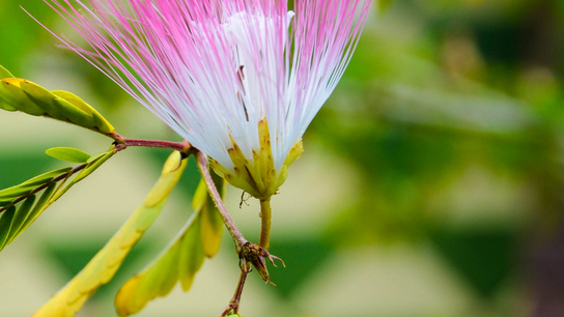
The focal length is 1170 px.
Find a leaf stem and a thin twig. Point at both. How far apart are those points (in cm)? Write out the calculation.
Leaf stem: at (22, 199), depth ≈ 21.6 cm
Thin twig: at (221, 204), depth ≈ 20.6 cm
Gap across the image ≈ 3.7 cm
Depth gap = 21.6 - 20.6 = 1.0 cm
Distance = √(gap across the image² + depth gap²) = √(3.7² + 1.0²) = 3.8 cm
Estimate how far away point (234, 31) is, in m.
0.217
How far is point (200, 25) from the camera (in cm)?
21.6
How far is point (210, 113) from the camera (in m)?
0.215
